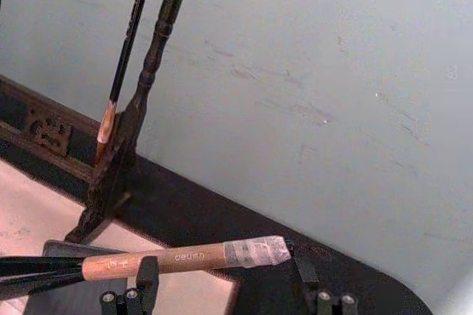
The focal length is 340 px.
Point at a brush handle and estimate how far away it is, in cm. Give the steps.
Position in the image: (266, 250)
Endpoints: (82, 271), (287, 248)
Size in pixels = √((287 − 82)² + (271 − 248)²) = 206 px
Physical size ≈ 10.7 cm
Depth = focal length × physical size / size in pixels = 340 × 10.7 / 206 = 17.7 cm
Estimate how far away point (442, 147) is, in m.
0.391
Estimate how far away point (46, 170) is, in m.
0.383
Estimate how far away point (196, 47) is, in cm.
42.7
